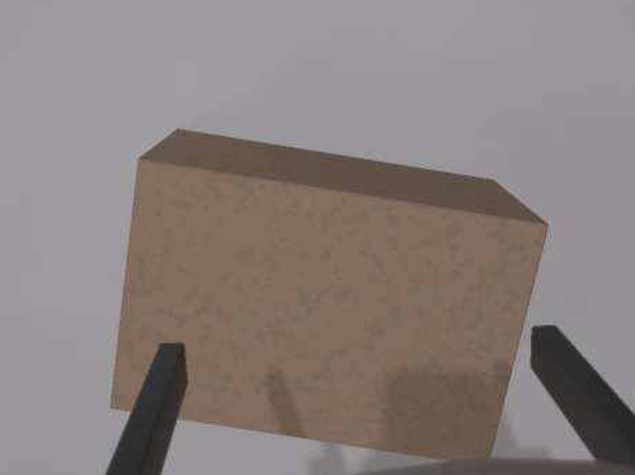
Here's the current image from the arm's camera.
Estimate how much forward motion is left before the fingertips draw even with the box at <327, 293>. In centimeters, please. Tell me briefly. -> Still 7.6 cm.
how far in front of the tool tip is the spot at <623, 88>, along the approach
In centimeters, please. Tell me briefly. -> Approximately 13.5 cm.
gripper axis vs the box at <327, 293>: inside 4 cm? True or false? -> True
Relative to where the hand is now, is the spot at <623, 88> left or right? Tell me briefly. -> Going by the photo, right.
To center the gripper's aim on the spot at <623, 88>, which vertical direction in the camera picture? Tell me briefly. -> Head up to aim at the spot at <623, 88>.
